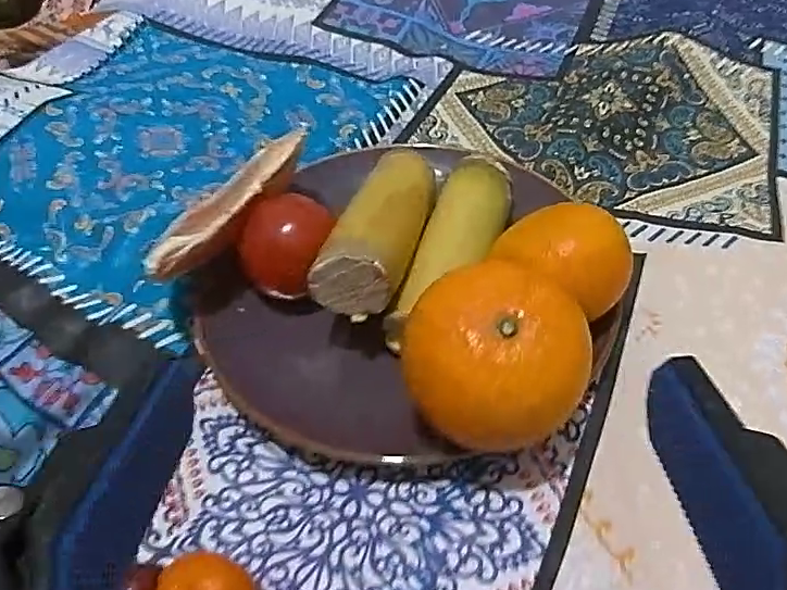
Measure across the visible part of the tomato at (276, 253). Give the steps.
Real size ~ 4.9 cm
Endpoints: (262, 294), (299, 192)
Size in the image = sqrt((299 - 262)**2 + (294 - 192)**2) = 109 px
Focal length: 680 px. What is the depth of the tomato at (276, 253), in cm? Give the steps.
Depth = focal length * real size / size in the image = 680 * 4.9 / 109 = 30.6 cm
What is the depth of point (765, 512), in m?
0.07
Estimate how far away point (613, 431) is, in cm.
25.6
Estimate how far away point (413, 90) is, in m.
0.46
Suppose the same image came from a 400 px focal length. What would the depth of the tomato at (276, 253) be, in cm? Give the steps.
Depth = focal length * real size / size in the image = 400 * 4.9 / 109 = 18.0 cm
